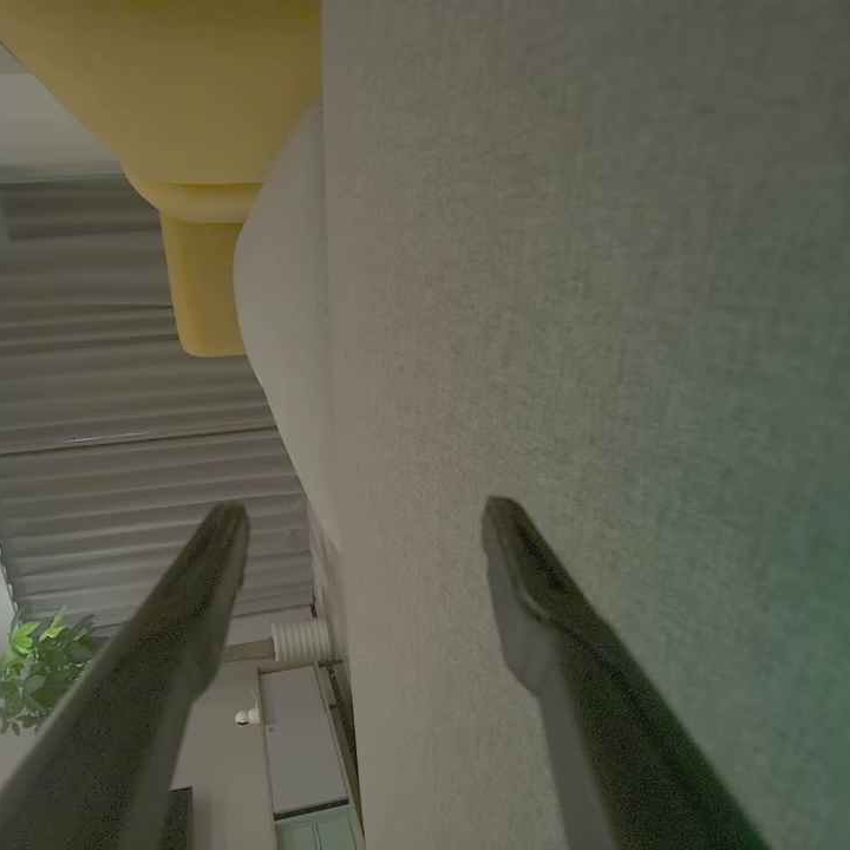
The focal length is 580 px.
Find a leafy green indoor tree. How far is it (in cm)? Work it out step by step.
Position in the image: (33, 674)
Endpoints: (6, 731), (62, 620)
Span in pixels = √((62 - 6)² + (731 - 620)²) = 124 px
Actual span ≈ 68.4 cm
Distance = focal length × actual span / span in pixels = 580 × 68.4 / 124 = 319.9 cm
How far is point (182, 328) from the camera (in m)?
2.82
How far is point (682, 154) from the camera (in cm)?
9.9
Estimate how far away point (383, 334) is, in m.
0.25
